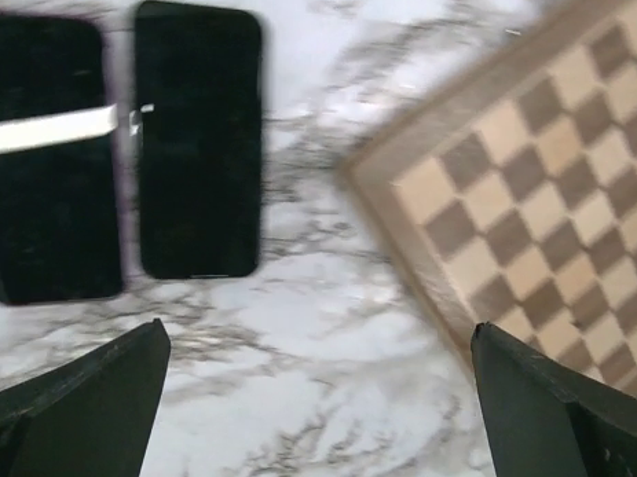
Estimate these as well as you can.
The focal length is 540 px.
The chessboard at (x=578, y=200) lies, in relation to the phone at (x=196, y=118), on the right side of it in the image.
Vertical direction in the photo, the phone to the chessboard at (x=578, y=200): down.
